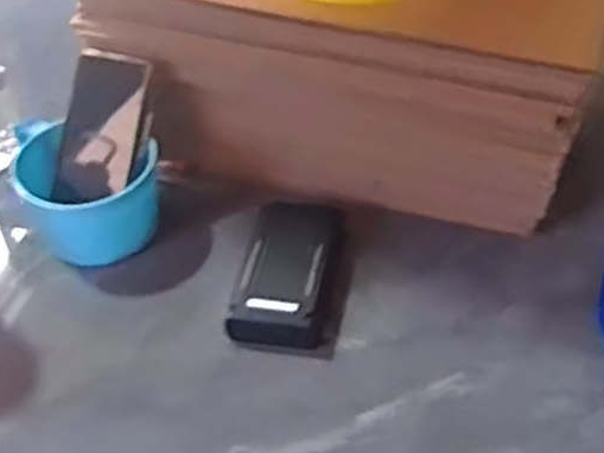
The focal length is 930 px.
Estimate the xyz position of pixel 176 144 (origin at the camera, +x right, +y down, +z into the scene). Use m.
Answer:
(-0.108, -0.070, 0.803)

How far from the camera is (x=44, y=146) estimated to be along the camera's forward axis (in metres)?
0.77

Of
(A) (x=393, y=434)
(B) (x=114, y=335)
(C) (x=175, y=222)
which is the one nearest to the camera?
(A) (x=393, y=434)

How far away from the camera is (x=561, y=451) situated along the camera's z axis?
24.71 inches

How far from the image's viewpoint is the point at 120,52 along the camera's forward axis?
2.475ft

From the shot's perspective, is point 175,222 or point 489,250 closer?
point 489,250

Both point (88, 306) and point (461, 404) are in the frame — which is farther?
point (88, 306)

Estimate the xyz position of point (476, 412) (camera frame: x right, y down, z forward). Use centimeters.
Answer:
(12.1, 12.9, 64.6)

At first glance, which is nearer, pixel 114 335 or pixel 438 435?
pixel 438 435

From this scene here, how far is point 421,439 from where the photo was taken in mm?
630

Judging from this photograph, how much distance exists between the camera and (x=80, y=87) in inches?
31.35

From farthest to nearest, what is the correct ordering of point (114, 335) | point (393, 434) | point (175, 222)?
point (175, 222), point (114, 335), point (393, 434)

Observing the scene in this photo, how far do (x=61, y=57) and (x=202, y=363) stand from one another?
12.35 inches

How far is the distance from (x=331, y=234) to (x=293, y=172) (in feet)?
0.26

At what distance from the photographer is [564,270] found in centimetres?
72.7

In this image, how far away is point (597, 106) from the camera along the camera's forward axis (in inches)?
28.69

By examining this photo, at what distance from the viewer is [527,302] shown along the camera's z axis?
71.1cm

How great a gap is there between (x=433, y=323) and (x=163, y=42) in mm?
304

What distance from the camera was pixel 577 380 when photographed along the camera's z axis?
671mm

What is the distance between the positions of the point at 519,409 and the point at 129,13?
414 millimetres

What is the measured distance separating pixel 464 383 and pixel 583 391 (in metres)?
0.08

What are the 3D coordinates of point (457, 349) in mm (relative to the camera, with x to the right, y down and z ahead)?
(115, 91, 690)

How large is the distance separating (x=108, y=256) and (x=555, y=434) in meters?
0.37
